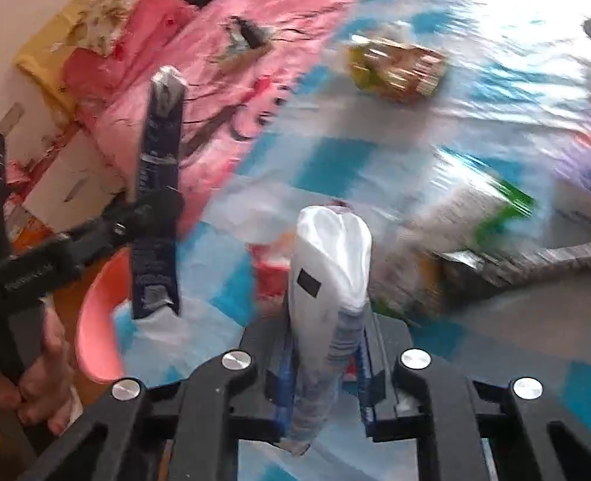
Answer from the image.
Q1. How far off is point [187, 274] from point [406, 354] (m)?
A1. 0.247 m

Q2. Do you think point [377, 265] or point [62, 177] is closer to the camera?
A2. point [377, 265]

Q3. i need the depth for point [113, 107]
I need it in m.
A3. 1.314 m

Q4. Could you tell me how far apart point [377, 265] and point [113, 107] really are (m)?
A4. 1.499 m

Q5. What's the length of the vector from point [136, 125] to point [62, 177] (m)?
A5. 0.954 m

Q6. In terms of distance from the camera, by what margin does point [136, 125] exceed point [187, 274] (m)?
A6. 0.633 m

